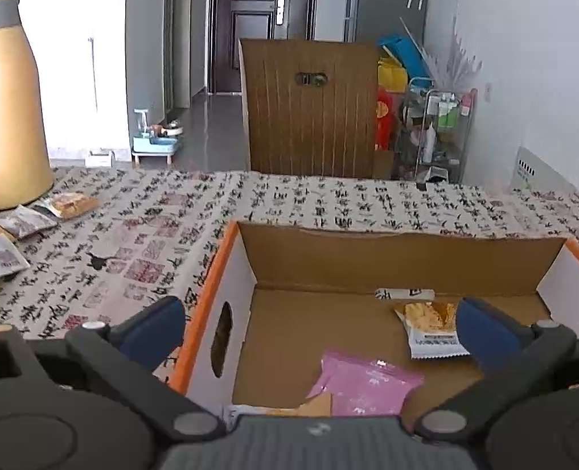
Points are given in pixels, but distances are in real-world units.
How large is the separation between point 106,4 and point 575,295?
2.755m

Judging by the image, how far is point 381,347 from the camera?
1.099ft

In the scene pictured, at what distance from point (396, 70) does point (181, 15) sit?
2177mm

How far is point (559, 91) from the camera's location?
44.87 inches

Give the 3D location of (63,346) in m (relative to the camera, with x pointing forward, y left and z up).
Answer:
(0.088, 0.053, -0.027)

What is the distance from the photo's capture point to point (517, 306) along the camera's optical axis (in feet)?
1.225

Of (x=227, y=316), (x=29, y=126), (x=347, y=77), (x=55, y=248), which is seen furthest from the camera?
(x=347, y=77)

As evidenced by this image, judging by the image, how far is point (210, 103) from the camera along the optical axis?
398.3 centimetres

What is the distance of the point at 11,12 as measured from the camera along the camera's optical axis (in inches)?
16.84

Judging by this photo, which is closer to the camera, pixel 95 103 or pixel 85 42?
pixel 85 42

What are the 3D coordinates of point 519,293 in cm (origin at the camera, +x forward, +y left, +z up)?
(38.9, -23.4, -6.4)

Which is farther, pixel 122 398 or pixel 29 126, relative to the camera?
pixel 29 126

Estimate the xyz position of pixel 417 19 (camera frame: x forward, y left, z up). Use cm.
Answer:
(261.7, -88.3, 150.9)

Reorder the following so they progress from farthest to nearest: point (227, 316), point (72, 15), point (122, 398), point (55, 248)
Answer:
point (72, 15) > point (55, 248) > point (227, 316) > point (122, 398)

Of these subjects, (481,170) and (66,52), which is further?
(66,52)

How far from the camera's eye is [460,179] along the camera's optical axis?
6.688 feet

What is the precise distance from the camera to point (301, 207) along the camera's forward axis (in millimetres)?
559

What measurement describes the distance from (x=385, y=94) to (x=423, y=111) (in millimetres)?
232

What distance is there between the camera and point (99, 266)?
0.416 metres

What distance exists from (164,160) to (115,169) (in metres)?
2.167

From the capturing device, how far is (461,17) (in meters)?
1.958

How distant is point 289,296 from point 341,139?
2.784 ft

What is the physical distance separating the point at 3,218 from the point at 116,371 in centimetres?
50.2
